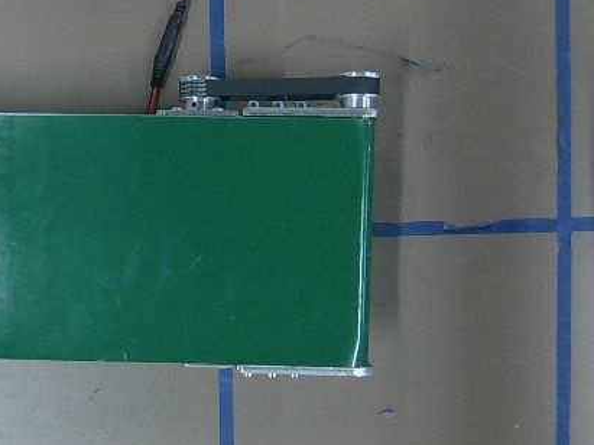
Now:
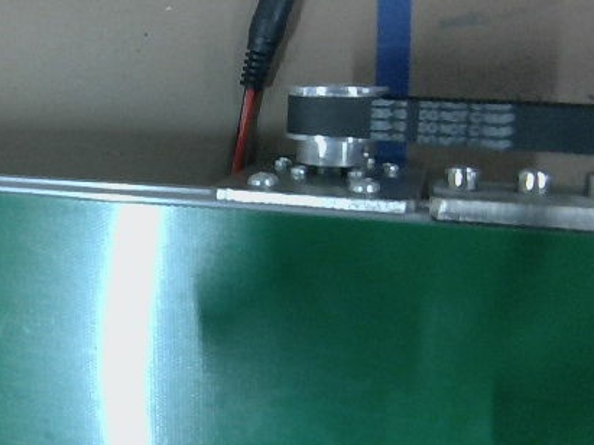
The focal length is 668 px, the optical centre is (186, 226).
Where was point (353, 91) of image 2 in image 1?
[208, 78]
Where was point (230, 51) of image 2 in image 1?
[143, 70]
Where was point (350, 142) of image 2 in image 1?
[207, 98]
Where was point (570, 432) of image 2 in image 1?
[296, 197]
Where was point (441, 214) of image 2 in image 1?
[247, 113]
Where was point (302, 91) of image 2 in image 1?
[187, 79]
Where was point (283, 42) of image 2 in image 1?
[168, 67]
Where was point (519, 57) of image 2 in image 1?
[269, 76]
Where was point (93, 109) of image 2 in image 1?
[68, 98]
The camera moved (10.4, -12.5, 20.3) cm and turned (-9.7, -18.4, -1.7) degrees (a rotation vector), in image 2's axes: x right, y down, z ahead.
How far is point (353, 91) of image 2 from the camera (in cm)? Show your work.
Same point in image 1: (208, 78)
Lens distortion: small
Corrected for the turn = (208, 78) rotated by (9.7, 18.4, 1.7) degrees = (448, -58)
Shift in y = -58 - 91 = -149 px
Pixels from centre = -58 - 226 = -284 px
Depth = (focal length × move down - pixels from centre × move ahead) / shift = (668 × (-12.5) - (-284) × 20.3) / (-149) = (-8350 - (-5765.2)) / (-149) = -2584.8 / (-149) = 17.3 cm
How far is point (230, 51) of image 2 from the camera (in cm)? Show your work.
Same point in image 1: (143, 70)
Lens distortion: small
Corrected for the turn = (143, 70) rotated by (9.7, 18.4, 1.7) degrees = (373, -62)
Shift in x = 373 - 230 = 143 px
Pixels from centre = 373 - 186 = 187 px
Depth = (focal length × move right - pixels from centre × move ahead) / shift = (668 × 10.4 - 187 × 20.3) / 143 = (6947.2 - 3796.1) / 143 = 3151.1 / 143 = 22.0 cm
